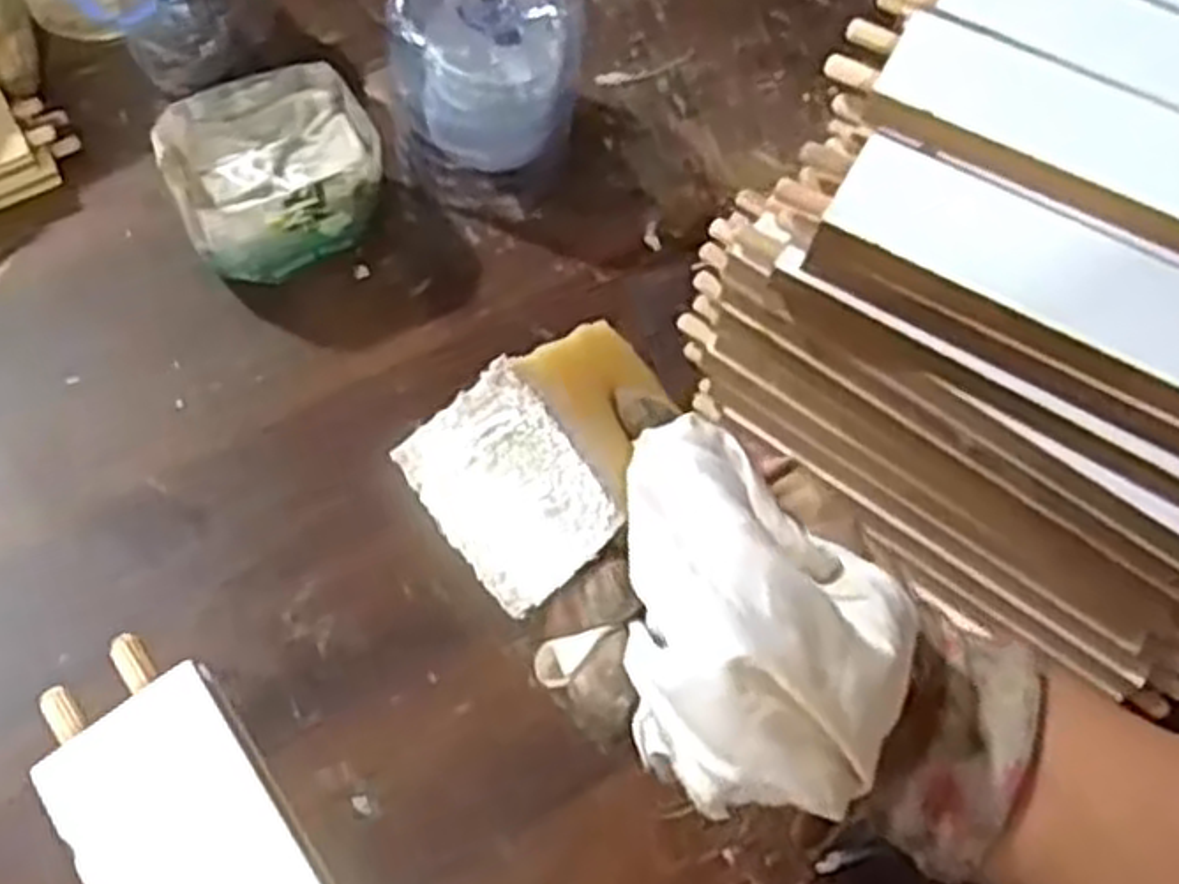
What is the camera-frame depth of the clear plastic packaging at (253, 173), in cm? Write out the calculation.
Edges: (178, 213), (375, 127)
True span parallel to the image plane ≈ 10.9 cm
Apparent span = sqrt((375 - 178)^2 + (213 - 127)^2) = 215 px
Focal length ≈ 1170 px
Depth = focal length * true span / apparent span = 1170 * 10.9 / 215 = 59.3 cm
